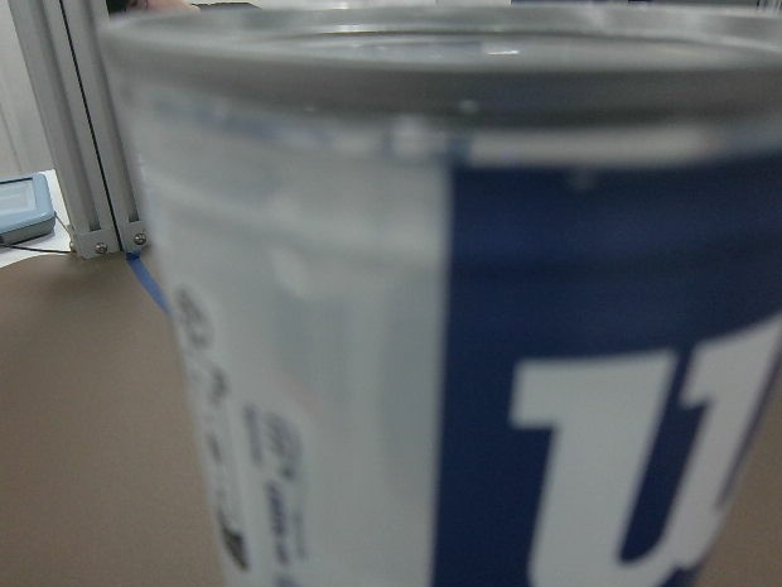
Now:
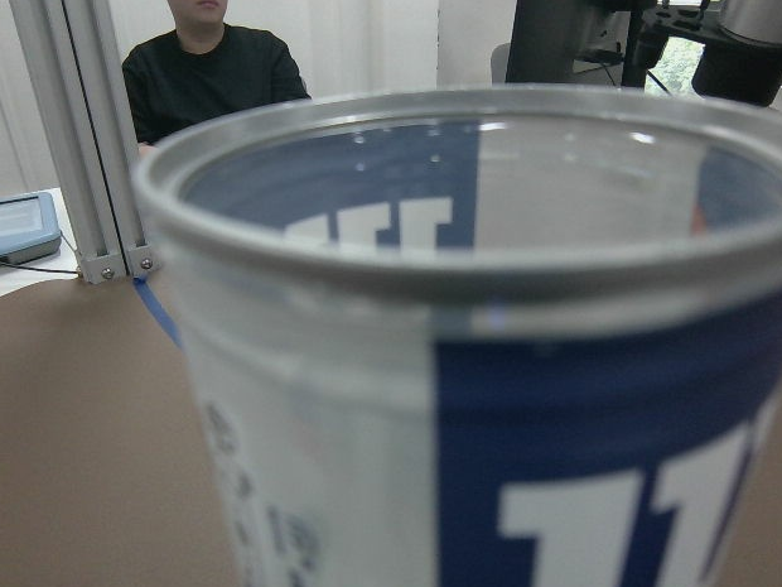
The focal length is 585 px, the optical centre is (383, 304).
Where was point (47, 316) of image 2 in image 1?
[40, 289]
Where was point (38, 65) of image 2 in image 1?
[28, 34]
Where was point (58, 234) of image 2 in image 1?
[52, 214]
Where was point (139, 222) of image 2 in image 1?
[132, 195]
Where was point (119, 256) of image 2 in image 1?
[112, 231]
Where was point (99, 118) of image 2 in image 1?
[89, 89]
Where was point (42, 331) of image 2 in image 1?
[34, 304]
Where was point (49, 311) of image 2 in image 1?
[42, 285]
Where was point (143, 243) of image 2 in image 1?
[136, 218]
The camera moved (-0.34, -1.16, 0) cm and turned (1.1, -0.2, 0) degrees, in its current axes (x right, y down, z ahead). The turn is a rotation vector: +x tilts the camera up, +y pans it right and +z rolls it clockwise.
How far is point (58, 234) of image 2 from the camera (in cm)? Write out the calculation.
Match in image 1: (52, 214)
Lens distortion: small
Without the rotation = (52, 214) rotated by (-1.1, 0.2, 0) degrees = (56, 226)
Disparity in y = 226 − 234 = -8 px, too small to triangulate
Estimated depth ≈ 82.4 cm
